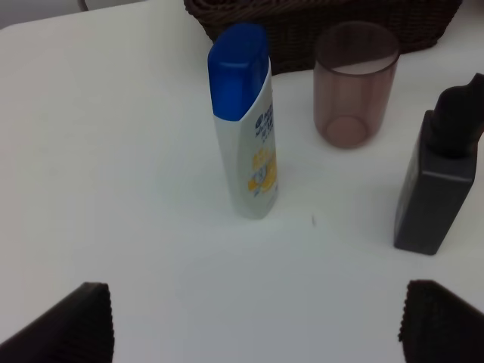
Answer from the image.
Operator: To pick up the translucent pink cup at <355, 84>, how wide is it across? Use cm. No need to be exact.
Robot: Just about 7 centimetres.
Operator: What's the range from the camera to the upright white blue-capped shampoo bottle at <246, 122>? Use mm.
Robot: Approximately 320 millimetres.
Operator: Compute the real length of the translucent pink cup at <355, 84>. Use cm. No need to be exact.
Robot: I'd put the translucent pink cup at <355, 84> at 12 centimetres.
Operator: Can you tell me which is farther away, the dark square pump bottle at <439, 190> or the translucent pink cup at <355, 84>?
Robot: The translucent pink cup is further.
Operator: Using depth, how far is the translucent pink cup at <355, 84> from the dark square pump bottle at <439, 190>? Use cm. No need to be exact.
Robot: My estimate is 12 centimetres.
